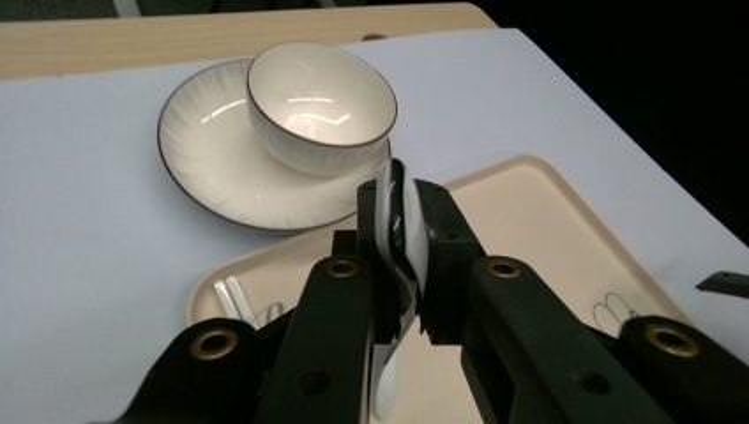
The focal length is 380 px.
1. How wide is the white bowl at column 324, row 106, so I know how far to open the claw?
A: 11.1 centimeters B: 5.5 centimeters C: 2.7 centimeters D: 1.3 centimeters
A
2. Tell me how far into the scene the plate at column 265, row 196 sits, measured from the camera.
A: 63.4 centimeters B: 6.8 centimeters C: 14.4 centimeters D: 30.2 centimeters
D
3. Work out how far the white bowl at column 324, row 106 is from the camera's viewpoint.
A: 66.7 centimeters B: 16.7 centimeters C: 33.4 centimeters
C
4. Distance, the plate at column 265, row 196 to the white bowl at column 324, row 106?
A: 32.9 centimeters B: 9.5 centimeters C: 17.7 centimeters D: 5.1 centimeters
B
